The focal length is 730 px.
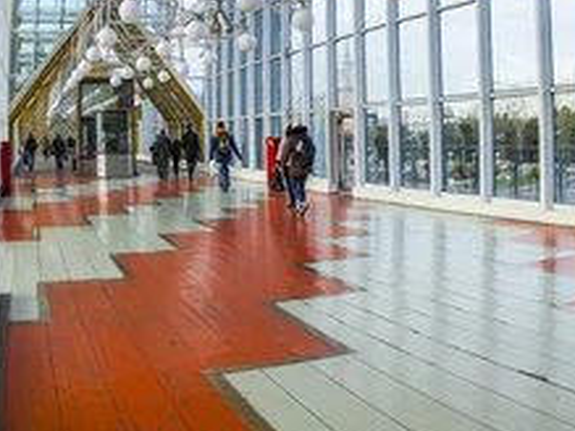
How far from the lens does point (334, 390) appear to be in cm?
392

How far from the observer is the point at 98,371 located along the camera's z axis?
452cm

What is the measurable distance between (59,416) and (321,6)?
15.6 meters

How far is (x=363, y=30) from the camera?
1631cm

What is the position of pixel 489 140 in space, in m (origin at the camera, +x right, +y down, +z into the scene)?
(3.58, -1.32, 12.47)

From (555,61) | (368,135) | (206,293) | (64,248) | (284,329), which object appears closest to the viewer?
(284,329)

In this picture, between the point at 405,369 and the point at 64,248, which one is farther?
the point at 64,248

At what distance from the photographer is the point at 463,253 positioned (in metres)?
8.03

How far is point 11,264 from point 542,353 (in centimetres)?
579

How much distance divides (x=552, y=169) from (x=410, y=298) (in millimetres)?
6120

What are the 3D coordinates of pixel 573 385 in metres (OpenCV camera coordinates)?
(1.49, 0.87, 3.75)

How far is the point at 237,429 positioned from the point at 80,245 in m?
6.32

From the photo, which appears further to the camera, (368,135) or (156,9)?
(156,9)

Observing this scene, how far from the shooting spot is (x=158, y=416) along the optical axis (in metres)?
3.75

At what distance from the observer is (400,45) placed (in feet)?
49.2

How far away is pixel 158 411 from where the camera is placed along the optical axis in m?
3.82

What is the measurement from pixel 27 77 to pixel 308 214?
69.6ft

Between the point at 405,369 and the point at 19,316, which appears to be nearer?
the point at 405,369

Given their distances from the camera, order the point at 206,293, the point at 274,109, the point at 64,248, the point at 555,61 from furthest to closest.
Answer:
the point at 274,109 → the point at 555,61 → the point at 64,248 → the point at 206,293

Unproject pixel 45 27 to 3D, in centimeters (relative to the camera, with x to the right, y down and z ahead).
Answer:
(-977, -789, 3133)

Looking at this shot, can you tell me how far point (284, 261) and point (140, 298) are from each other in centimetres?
190

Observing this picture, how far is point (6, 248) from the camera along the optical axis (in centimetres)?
925

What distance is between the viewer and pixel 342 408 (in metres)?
3.66
